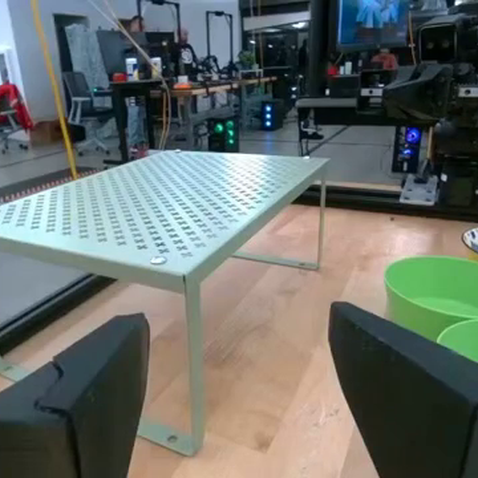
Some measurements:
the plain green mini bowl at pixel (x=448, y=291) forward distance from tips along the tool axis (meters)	0.30
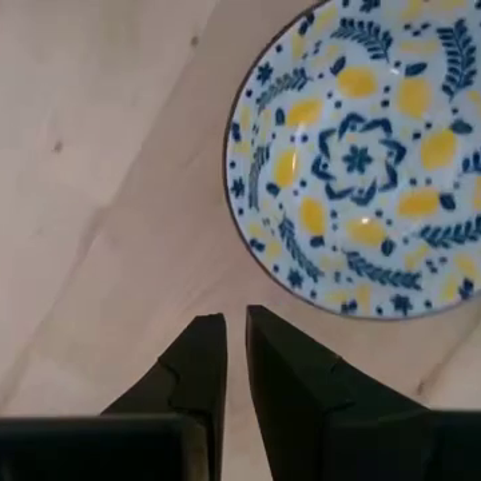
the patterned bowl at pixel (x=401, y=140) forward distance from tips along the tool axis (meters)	0.10
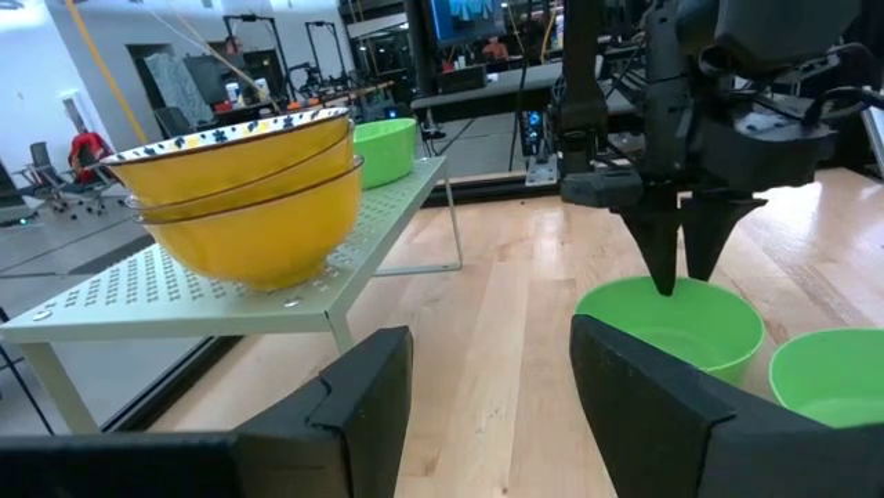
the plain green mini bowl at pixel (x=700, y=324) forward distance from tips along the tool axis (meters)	0.20
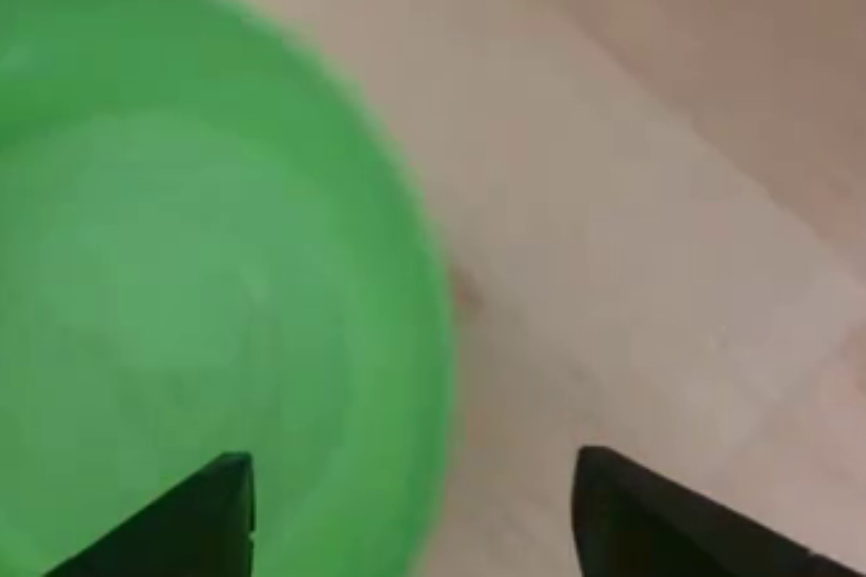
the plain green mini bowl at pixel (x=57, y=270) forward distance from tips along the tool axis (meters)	0.04
